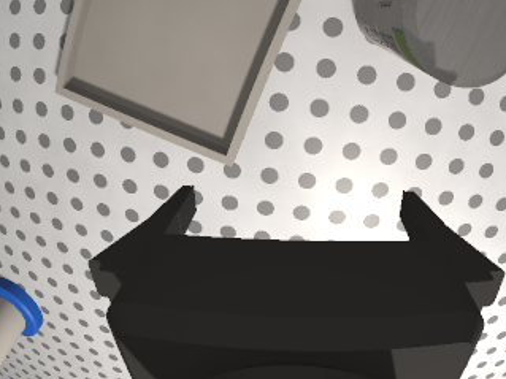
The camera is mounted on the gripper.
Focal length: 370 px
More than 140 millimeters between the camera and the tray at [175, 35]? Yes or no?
Yes
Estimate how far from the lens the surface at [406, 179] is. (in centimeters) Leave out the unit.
27.7
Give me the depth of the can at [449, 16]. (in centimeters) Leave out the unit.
10.4
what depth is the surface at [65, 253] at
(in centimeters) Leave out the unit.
36.2
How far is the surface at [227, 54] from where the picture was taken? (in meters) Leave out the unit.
0.247
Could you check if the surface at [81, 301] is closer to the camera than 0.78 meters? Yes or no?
Yes
